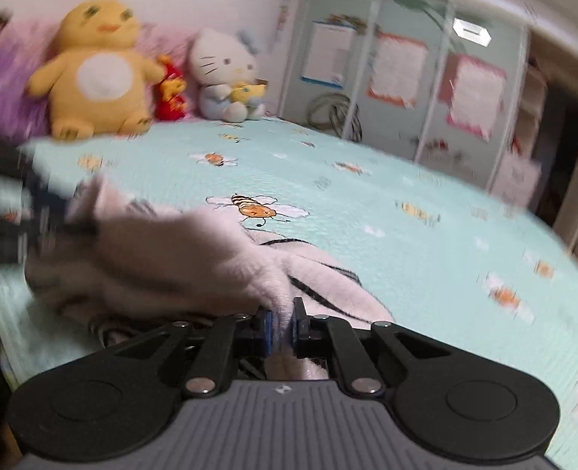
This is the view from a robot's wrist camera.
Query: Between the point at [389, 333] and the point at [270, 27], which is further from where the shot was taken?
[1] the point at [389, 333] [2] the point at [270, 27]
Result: 2
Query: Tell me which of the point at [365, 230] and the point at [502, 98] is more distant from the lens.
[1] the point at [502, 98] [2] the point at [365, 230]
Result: 1
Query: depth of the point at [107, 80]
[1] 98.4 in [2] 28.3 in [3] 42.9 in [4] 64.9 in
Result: 2
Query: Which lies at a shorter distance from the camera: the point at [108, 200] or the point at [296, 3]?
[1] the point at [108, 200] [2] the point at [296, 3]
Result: 1
